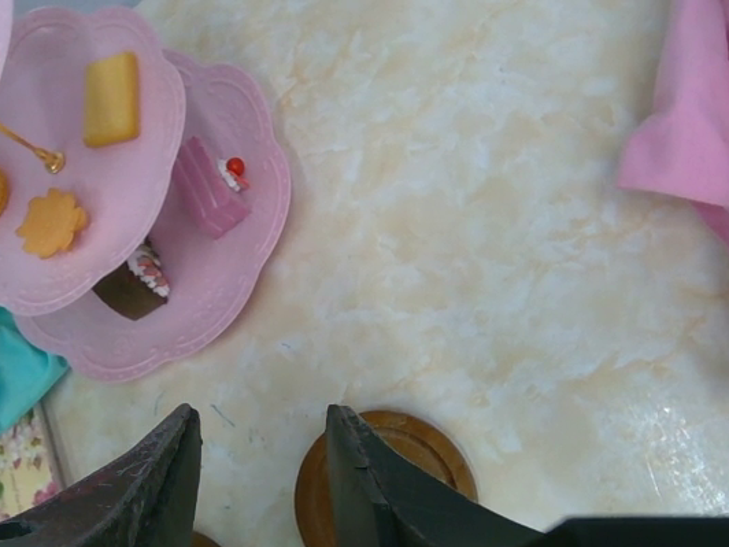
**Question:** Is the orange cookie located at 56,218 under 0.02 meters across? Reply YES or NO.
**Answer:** NO

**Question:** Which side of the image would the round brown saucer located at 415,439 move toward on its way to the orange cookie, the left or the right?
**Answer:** left

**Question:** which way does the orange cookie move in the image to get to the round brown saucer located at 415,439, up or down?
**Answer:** down

